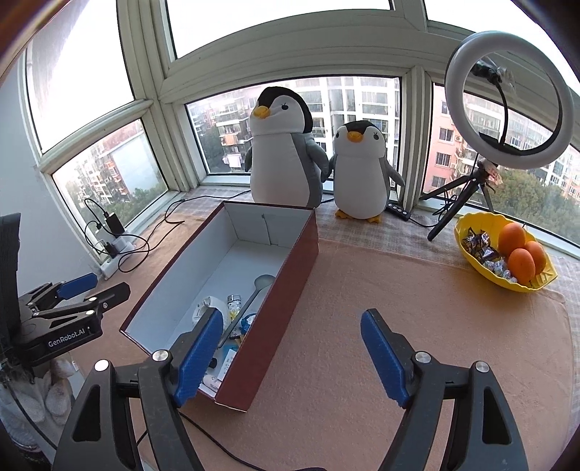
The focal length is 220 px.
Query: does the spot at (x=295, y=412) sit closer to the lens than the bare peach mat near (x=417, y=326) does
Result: Yep.
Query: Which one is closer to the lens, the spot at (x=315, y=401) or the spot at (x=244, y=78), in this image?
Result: The spot at (x=315, y=401).
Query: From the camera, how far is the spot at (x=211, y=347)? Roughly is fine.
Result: 4 in.
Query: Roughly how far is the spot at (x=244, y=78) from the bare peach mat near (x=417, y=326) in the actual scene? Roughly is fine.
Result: 25 in.
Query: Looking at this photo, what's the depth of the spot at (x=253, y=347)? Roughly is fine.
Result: 9 in.
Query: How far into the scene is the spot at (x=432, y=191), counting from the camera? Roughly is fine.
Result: 17 in.
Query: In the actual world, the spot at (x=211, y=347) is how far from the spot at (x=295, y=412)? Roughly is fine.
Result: 9 in.
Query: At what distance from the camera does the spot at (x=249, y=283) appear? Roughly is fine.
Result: 16 in.
